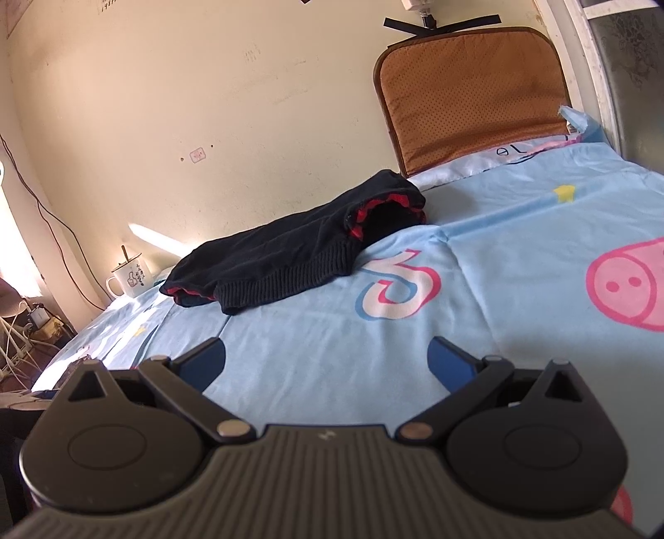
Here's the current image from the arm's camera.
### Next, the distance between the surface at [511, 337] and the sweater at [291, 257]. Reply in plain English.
Roughly 252 mm.

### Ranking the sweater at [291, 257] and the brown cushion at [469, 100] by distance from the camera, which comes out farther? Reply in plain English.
The brown cushion is the farther one.

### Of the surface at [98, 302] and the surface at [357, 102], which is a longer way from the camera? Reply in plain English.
The surface at [98, 302] is deeper.

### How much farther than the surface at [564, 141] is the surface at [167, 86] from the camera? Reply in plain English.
Something like 123 mm.

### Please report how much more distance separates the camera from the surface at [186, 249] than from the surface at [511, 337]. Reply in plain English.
Roughly 511 mm farther from the camera.

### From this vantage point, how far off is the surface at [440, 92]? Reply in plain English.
It's about 429 mm away.

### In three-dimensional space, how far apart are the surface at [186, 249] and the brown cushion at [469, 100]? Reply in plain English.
The distance is about 653 mm.

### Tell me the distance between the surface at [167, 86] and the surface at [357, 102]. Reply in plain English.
About 380 mm apart.

